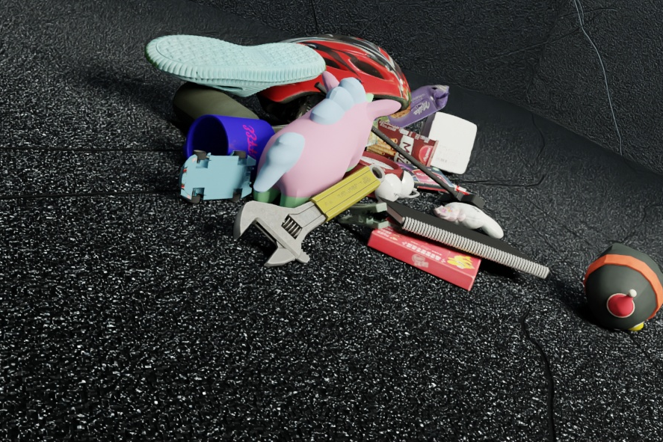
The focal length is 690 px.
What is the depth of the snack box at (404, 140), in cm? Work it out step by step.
Endpoints: (374, 123), (436, 147)
Real size ≈ 12.4 cm
Size in pixels = √((436 - 374)² + (147 - 123)²) = 66 px
Distance = focal length · real size / size in pixels = 690 · 12.4 / 66 = 129.6 cm
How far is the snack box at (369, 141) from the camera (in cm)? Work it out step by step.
Endpoints: (273, 130), (377, 139)
Real size ≈ 16.3 cm
Size in pixels = √((377 - 273)² + (139 - 130)²) = 104 px
Distance = focal length · real size / size in pixels = 690 · 16.3 / 104 = 108.1 cm
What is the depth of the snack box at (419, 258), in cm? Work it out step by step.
Endpoints: (371, 232), (476, 275)
Real size ≈ 14.1 cm
Size in pixels = √((476 - 371)² + (275 - 232)²) = 113 px
Distance = focal length · real size / size in pixels = 690 · 14.1 / 113 = 86.1 cm
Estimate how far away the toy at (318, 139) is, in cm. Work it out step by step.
Endpoints: (357, 79), (259, 201)
Real size ≈ 19.4 cm
Size in pixels = √((357 - 259)² + (201 - 79)²) = 156 px
Distance = focal length · real size / size in pixels = 690 · 19.4 / 156 = 85.8 cm
